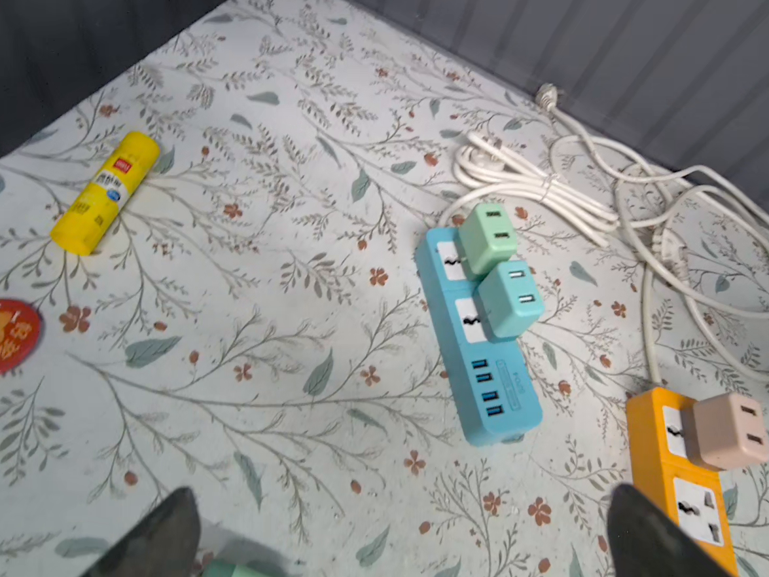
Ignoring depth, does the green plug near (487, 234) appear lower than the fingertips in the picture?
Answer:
No.
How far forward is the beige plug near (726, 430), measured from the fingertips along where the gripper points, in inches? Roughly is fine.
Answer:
6 in.
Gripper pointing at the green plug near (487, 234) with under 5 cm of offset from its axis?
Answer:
No.
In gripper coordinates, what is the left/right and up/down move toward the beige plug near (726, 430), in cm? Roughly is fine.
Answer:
22 cm to the right, then 14 cm down.
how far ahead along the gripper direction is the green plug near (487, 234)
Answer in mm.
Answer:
231 mm.
